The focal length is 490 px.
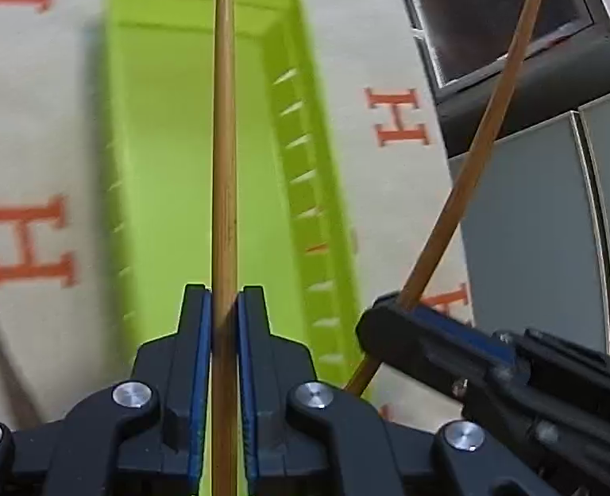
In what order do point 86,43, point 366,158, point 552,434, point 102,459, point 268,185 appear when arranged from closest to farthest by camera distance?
1. point 102,459
2. point 552,434
3. point 86,43
4. point 268,185
5. point 366,158

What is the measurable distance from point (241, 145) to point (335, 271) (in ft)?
0.289

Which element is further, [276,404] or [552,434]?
[552,434]

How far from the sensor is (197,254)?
247 mm

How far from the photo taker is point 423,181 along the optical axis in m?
0.345

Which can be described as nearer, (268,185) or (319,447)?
(319,447)

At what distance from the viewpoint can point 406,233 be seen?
332 millimetres

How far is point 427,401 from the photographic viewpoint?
327 mm

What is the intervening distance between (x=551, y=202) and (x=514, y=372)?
0.544 m

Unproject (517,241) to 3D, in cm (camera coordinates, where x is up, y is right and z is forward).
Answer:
(0.0, 30.7, 66.1)

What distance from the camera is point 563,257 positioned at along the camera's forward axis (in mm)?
605

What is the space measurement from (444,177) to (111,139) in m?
0.250

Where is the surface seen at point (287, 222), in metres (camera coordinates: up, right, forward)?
(0.015, -0.010, 0.275)

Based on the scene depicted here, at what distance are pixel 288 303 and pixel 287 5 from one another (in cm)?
17.0

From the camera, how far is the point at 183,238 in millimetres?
243

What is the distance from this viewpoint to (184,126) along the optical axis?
0.250 metres

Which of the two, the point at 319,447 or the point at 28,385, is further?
the point at 28,385

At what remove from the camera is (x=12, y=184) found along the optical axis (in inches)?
7.82

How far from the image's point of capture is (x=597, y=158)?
21.92 inches

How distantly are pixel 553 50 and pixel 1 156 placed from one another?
64.0cm

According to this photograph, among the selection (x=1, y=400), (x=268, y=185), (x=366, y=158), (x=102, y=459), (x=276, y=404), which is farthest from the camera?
(x=366, y=158)

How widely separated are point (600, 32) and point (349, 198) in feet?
1.495

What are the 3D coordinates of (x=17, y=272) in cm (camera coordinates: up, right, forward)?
(-1.5, -13.0, 19.7)
